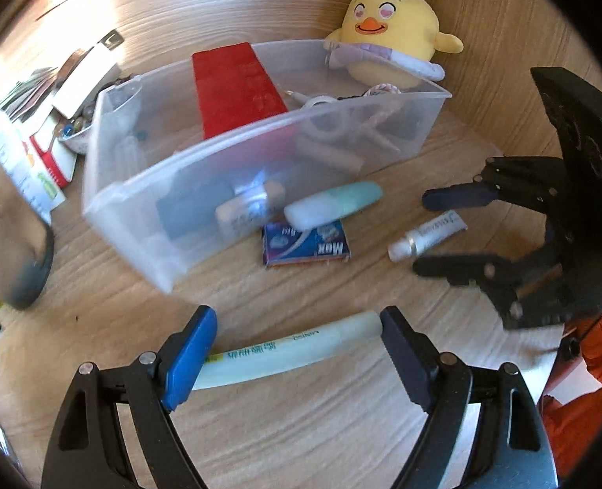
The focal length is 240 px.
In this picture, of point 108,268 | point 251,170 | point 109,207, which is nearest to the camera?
point 109,207

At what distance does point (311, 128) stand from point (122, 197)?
8.4cm

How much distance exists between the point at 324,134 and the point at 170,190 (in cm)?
7.6

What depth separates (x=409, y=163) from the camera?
0.20 metres

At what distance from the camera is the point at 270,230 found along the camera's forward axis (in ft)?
0.47

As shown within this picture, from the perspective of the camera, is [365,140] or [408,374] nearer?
[408,374]

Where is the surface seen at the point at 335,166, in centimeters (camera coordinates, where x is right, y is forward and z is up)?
(2.2, 14.4, 4.8)

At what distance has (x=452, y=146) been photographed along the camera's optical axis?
234 millimetres

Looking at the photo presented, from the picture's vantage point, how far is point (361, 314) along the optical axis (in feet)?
0.37

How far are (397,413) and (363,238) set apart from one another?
0.11 metres

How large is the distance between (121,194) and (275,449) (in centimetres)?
12.8

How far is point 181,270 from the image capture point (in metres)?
0.12

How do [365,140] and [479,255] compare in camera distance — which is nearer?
[479,255]

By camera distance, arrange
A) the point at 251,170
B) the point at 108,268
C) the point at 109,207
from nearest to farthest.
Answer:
the point at 109,207 < the point at 251,170 < the point at 108,268

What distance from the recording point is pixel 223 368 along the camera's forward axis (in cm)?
9.5

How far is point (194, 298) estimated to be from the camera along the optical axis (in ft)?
0.41

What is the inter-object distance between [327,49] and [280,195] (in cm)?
22.3

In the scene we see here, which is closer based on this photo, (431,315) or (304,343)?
(304,343)

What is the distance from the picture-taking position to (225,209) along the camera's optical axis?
11.2cm

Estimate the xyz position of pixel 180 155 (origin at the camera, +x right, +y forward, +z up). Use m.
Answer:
(-0.042, 0.073, 0.032)

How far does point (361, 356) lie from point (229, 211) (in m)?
0.10

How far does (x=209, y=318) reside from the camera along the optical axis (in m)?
0.10

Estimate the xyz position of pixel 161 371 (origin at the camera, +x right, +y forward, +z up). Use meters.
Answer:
(-0.047, 0.063, -0.043)
